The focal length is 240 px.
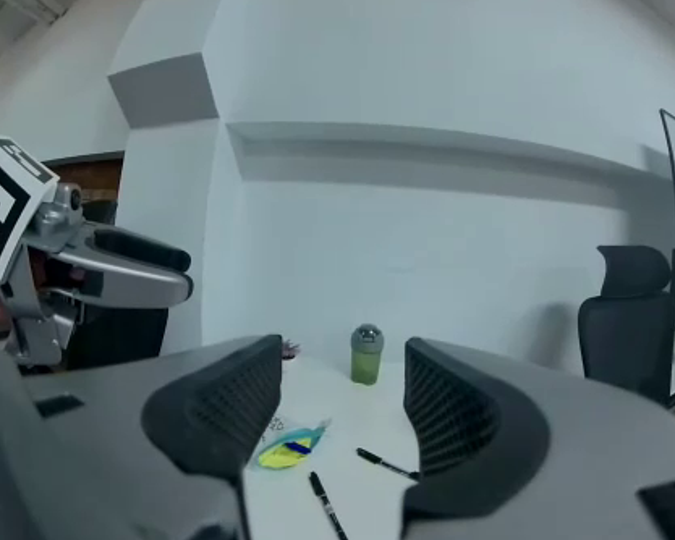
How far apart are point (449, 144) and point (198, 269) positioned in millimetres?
883

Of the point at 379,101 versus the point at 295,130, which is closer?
the point at 379,101

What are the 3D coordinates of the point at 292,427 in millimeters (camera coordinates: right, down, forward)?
(-83, 290, 423)

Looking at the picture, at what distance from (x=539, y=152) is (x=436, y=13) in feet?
2.09

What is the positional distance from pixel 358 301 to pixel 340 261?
0.492ft

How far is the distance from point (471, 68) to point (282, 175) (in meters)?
0.75

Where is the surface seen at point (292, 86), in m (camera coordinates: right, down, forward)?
(-0.146, -0.549, 0.603)

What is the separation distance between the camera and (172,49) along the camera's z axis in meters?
0.44

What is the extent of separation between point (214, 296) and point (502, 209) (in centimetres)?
102.8

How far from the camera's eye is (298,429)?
423 mm

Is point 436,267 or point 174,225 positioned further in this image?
point 436,267

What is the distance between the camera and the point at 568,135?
0.55 m

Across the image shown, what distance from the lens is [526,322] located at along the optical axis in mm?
804

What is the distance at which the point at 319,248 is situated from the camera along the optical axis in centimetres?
82.2

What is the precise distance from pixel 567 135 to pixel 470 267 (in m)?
0.60

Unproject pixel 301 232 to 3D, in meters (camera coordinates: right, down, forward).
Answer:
(-0.122, -0.127, 0.819)

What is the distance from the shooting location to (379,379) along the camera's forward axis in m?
0.68

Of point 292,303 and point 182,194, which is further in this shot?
point 292,303

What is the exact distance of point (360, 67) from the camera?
0.58 m

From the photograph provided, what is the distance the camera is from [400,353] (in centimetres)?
84.7

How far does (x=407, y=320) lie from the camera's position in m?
0.83
